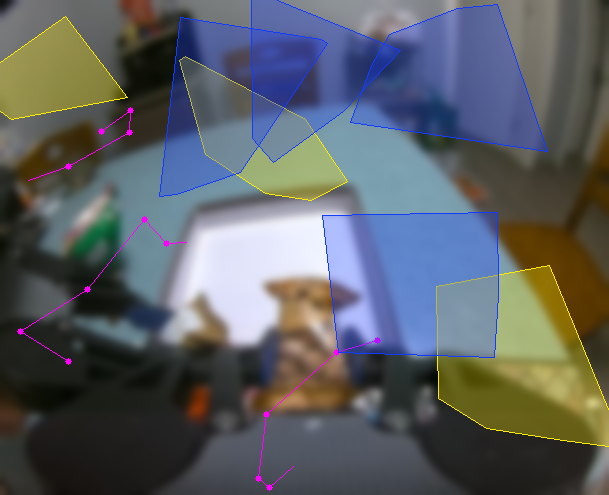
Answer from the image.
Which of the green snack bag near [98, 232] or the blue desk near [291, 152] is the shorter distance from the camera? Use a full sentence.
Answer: Between the green snack bag near [98, 232] and the blue desk near [291, 152], the lens is nearest to the green snack bag.
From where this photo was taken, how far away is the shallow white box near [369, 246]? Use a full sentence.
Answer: The shallow white box near [369, 246] is at a depth of 25.5 centimeters.
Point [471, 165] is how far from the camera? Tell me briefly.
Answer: The camera sees point [471, 165] at a depth of 179.8 centimeters.
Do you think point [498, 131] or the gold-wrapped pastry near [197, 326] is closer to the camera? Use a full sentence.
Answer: From the camera's viewpoint, the closer of point [498, 131] and the gold-wrapped pastry near [197, 326] is the gold-wrapped pastry near [197, 326].
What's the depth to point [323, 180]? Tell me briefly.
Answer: The camera is separated from point [323, 180] by 39.6 centimeters.
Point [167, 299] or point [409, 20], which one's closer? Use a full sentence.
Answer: In the comparison between point [409, 20] and point [167, 299], the closer to the camera is point [167, 299].
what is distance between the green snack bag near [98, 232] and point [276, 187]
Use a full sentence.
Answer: The 3D distance between the green snack bag near [98, 232] and point [276, 187] comes to 24.2 centimeters.
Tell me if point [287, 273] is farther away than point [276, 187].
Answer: No.
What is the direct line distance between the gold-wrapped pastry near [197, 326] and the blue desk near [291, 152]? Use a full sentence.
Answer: The actual distance between the gold-wrapped pastry near [197, 326] and the blue desk near [291, 152] is close to 36.6 centimeters.
